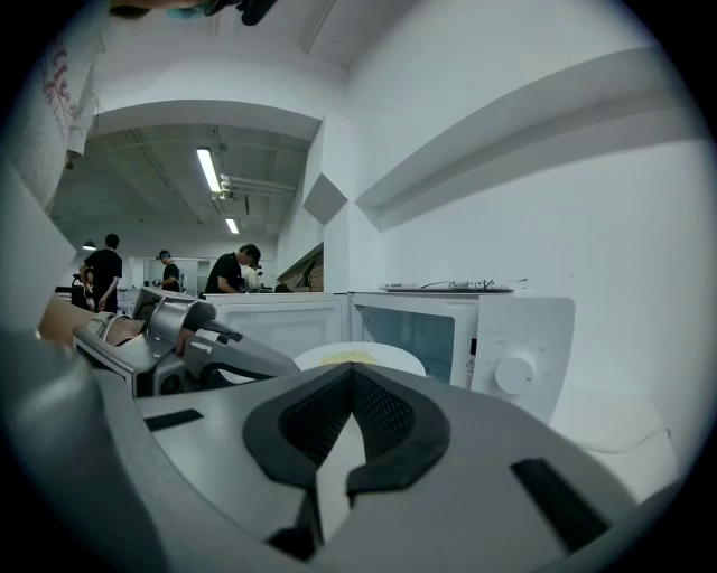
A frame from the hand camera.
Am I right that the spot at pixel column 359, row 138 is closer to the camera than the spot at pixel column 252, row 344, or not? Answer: Nope
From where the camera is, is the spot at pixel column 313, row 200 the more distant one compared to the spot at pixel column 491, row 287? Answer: Yep
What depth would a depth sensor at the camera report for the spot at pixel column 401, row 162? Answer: 21.2 in
